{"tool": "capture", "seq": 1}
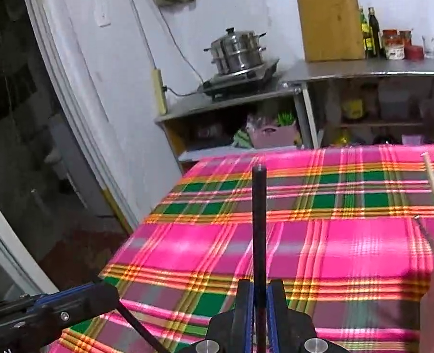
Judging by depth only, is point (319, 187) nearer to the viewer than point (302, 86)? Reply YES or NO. YES
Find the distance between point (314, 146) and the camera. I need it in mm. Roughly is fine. Around 1282mm.
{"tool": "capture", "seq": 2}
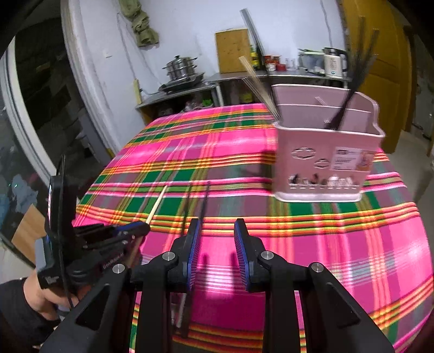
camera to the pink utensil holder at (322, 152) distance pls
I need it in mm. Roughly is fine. I'd estimate 160mm.
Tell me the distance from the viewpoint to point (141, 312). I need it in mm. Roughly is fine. Roughly 42mm.
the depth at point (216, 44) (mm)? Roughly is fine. I'd say 1164mm.
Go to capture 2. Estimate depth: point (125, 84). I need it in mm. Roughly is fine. Estimated at 1083mm.
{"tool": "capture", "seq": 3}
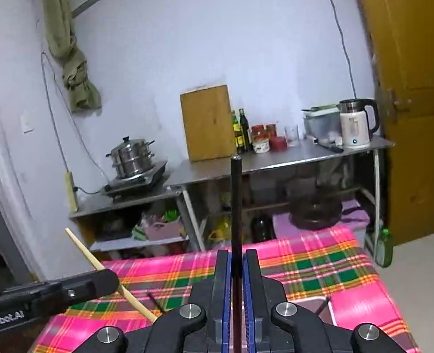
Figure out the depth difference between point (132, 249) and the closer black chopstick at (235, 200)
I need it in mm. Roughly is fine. I'd say 1453mm.
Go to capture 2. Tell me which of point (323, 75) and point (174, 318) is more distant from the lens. Point (323, 75) is deeper.
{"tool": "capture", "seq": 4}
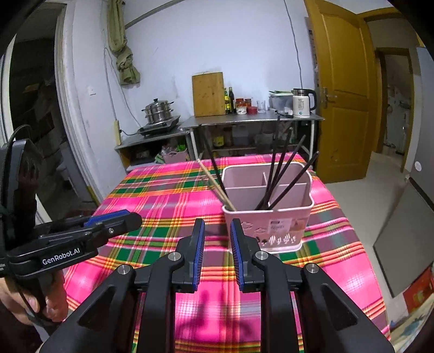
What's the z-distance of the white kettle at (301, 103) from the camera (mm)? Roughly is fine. Depth: 1070mm.
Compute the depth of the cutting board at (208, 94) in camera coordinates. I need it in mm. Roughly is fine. Estimated at 1466mm.
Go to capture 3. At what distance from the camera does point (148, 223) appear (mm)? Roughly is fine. Close to 1438mm.
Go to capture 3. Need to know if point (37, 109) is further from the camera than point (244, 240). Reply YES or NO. NO
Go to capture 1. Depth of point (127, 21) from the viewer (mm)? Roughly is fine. About 1296mm from the camera.
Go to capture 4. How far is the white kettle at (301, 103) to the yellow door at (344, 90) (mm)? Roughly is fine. About 553mm, straight-line.
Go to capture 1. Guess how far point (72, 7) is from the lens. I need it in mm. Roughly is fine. That's 1038mm.
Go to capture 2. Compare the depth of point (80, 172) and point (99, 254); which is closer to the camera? Point (99, 254) is closer.
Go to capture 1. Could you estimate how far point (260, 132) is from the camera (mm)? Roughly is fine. The camera is 1323mm from point (260, 132).
